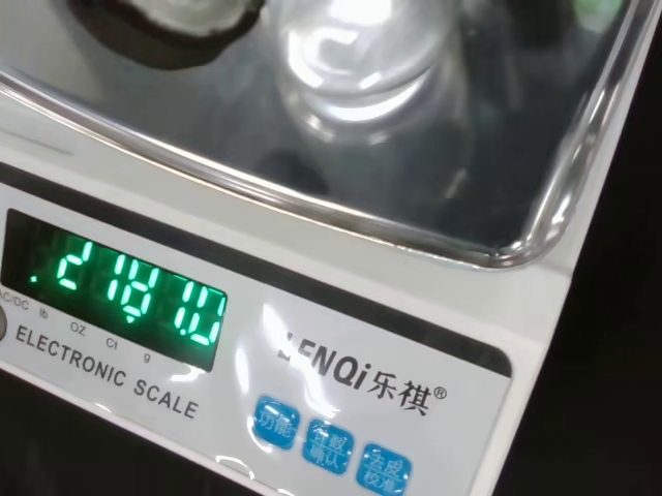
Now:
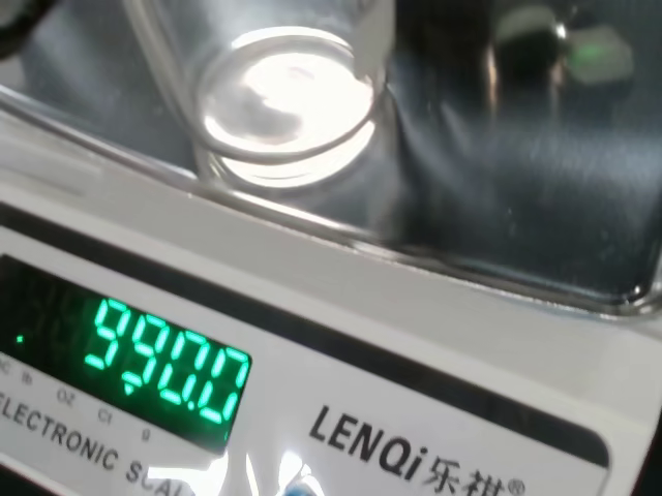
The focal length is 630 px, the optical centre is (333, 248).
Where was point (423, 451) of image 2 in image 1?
[367, 366]
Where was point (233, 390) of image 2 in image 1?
[216, 318]
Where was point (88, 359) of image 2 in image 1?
[93, 295]
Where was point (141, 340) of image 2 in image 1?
[136, 278]
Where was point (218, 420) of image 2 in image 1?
[206, 342]
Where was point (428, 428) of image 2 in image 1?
[371, 348]
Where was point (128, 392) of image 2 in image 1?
[130, 321]
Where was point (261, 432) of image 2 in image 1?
[239, 353]
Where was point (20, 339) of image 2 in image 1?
[34, 279]
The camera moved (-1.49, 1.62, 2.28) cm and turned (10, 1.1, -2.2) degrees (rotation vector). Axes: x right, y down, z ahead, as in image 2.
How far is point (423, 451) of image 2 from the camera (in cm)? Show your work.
Match in image 1: (367, 366)
Lens distortion: small
Without the rotation = (367, 366) rotated by (-10, -1.1, 2.2) degrees = (349, 486)
Shift in x = 349 - 423 = -74 px
Pixels from centre = 349 - 333 = 16 px
Depth = (focal length · move right - pixels from centre · move ahead) / shift = (630 · (-1.49) - 16 · 2.28) / (-74) = (-938.7 - 36.48) / (-74) = -975.18 / (-74) = 13.2 cm
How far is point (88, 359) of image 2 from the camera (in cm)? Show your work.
Match in image 1: (93, 295)
Lens distortion: small
Without the rotation = (93, 295) rotated by (-10, -1.1, 2.2) degrees = (68, 399)
Shift in y = 399 - 359 = 40 px
Pixels from centre = 399 - 248 = 151 px
Depth = (focal length · move down - pixels from centre · move ahead) / shift = (630 · 1.62 - 151 · 2.28) / 40 = (1020.6 - 344.28) / 40 = 676.32 / 40 = 16.9 cm
